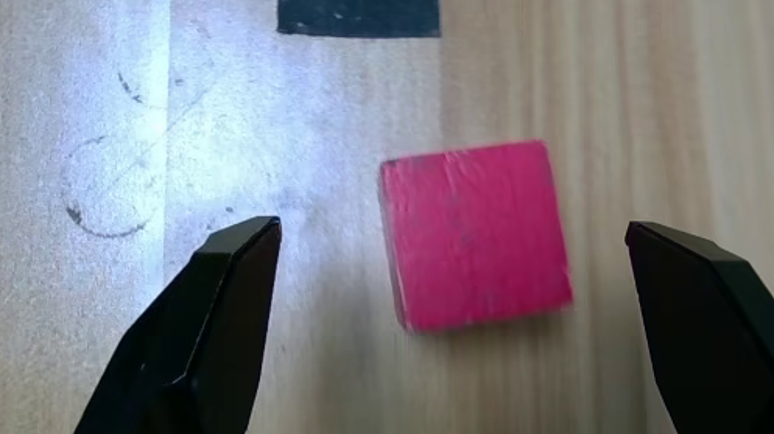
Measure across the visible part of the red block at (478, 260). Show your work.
Real span ≈ 4.0 cm
Edge pixels: (461, 150), (488, 322)
Span in pixels = √((488 - 461)² + (322 - 150)²) = 174 px
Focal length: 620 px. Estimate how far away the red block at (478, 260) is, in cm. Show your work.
Distance = focal length · real span / span in pixels = 620 · 4.0 / 174 = 14.3 cm
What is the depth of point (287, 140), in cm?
18.2
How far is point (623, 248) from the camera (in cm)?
17.8
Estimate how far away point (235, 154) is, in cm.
18.1
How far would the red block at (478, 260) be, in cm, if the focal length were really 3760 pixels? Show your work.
Distance = focal length · real span / span in pixels = 3760 · 4.0 / 174 = 86.4 cm
